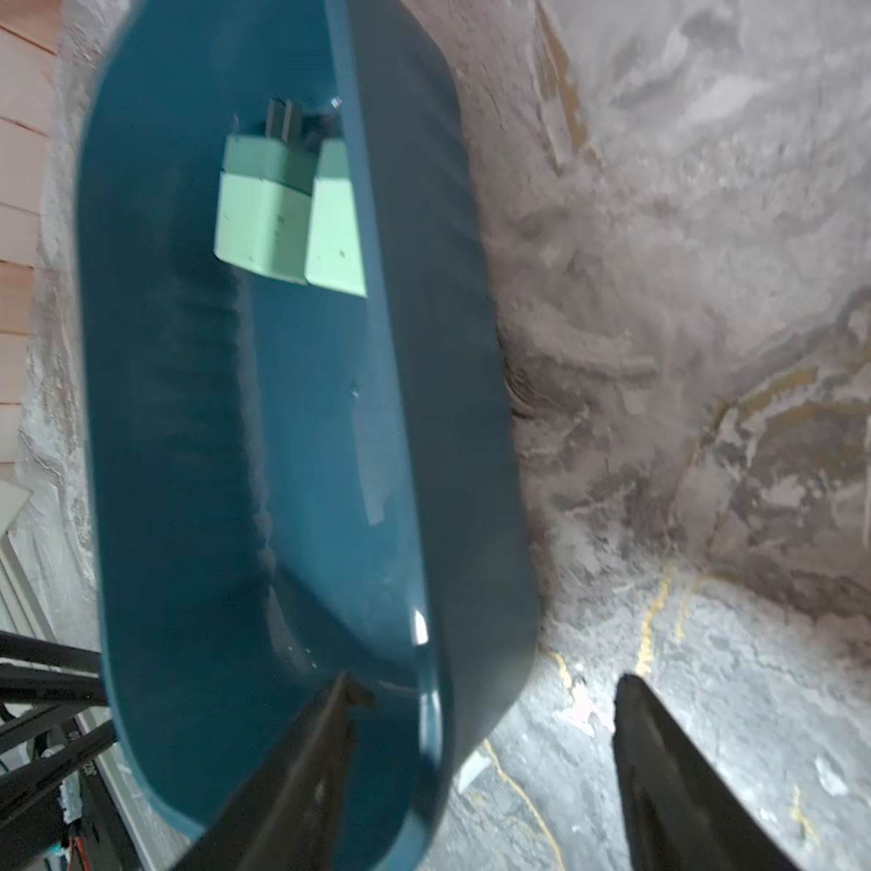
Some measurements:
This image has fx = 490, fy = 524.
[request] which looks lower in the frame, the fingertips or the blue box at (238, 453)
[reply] the fingertips
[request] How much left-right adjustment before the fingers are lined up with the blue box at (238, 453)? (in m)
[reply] left by 0.117
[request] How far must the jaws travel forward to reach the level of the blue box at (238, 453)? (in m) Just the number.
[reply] 0.131
